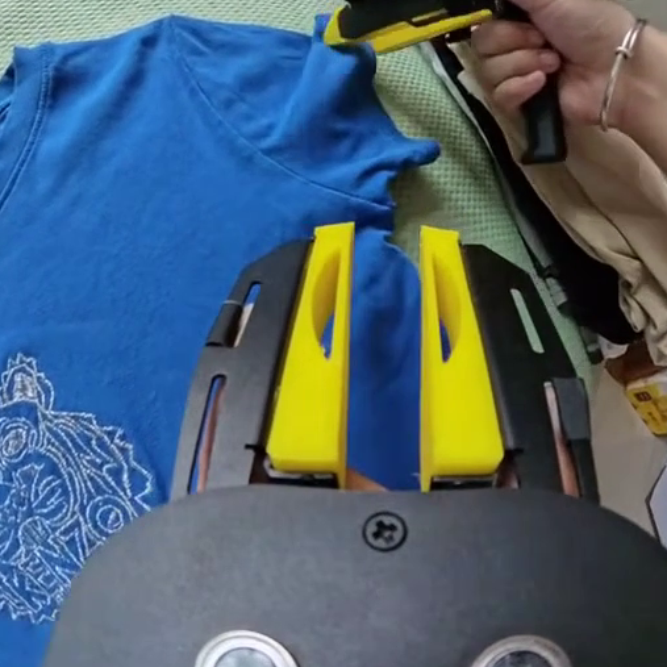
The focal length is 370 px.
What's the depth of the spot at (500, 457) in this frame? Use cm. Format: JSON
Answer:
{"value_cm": 6.7}
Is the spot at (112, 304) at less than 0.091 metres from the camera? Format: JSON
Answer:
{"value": false}
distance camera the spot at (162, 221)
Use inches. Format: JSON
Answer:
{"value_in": 7.4}
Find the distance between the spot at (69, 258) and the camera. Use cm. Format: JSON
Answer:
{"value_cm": 16.6}
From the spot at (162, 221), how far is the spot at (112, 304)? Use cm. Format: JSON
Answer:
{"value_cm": 5.2}
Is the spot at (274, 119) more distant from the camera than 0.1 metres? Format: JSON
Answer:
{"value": true}
